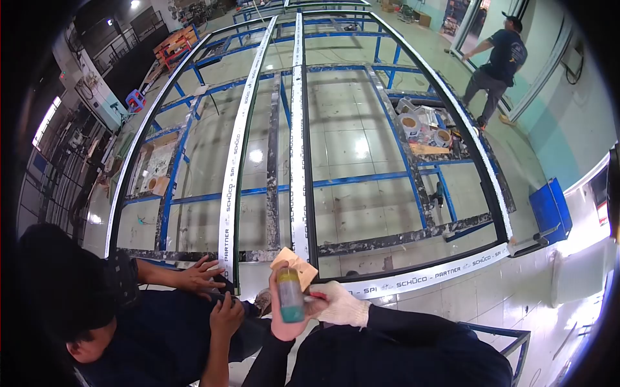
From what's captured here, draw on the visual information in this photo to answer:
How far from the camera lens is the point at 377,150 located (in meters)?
1.807

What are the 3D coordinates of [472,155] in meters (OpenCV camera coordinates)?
(0.819, -0.206, 0.821)

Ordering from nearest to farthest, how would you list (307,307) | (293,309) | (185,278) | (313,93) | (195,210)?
(293,309) → (307,307) → (185,278) → (195,210) → (313,93)

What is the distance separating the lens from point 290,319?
25.5 cm

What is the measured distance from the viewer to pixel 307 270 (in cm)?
33.9

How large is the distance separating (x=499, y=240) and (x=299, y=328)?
0.939 m

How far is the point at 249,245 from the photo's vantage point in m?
1.495

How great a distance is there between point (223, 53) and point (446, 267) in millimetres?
2437

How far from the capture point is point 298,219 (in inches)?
26.33

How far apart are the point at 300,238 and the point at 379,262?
3.316ft

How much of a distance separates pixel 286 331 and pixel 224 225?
0.500m

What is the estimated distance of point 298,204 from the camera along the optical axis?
693mm

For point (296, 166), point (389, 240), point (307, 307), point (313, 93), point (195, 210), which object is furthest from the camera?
point (313, 93)

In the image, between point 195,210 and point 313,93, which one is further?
point 313,93

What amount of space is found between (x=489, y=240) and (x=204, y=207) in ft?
9.279

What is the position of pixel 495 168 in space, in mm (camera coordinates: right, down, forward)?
(990, -143, 788)

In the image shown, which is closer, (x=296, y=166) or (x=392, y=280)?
(x=392, y=280)

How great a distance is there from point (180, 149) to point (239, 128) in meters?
0.434

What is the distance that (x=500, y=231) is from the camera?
0.629m

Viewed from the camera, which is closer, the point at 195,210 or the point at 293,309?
the point at 293,309

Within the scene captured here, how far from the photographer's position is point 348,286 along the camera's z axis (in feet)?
1.872

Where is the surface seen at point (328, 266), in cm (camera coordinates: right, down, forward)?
(6.4, 54.2, 141.6)

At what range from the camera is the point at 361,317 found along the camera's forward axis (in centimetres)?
33.6
